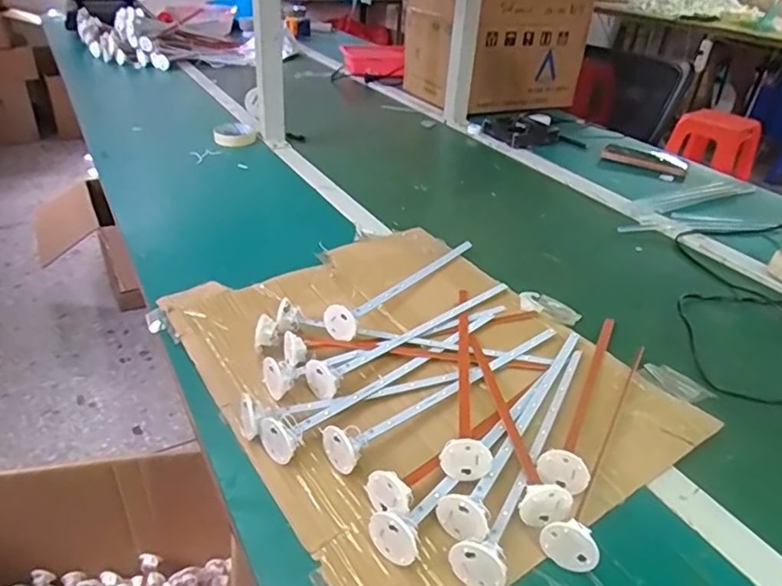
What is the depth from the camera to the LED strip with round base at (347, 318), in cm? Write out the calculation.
Opposite edges: (336, 340), (465, 241)
True span across the line of sight ≈ 19.2 cm
Apparent span = √((465 - 336)² + (340 - 241)²) = 163 px
Focal length ≈ 570 px
Depth = focal length × true span / apparent span = 570 × 19.2 / 163 = 67.1 cm
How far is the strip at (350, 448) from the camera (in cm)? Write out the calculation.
Opposite edges: (336, 470), (547, 329)
True span across the line of sight ≈ 23.8 cm
Apparent span = √((547 - 336)² + (470 - 329)²) = 254 px
Depth = focal length × true span / apparent span = 570 × 23.8 / 254 = 53.4 cm
